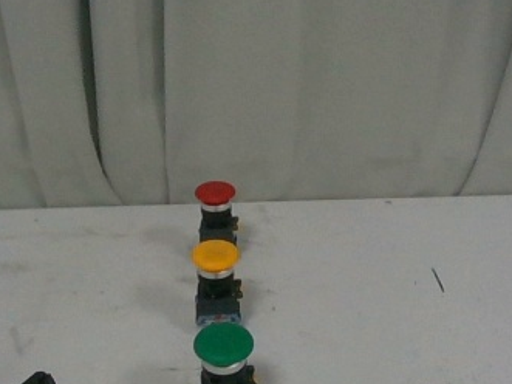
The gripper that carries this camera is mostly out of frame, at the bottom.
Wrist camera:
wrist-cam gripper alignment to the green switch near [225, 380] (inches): left 0.5; down 8.0
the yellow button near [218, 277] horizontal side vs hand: left
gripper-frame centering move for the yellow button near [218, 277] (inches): left 0.8; down 7.8
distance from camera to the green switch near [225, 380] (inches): 15.4
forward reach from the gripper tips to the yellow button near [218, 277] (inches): 12.7
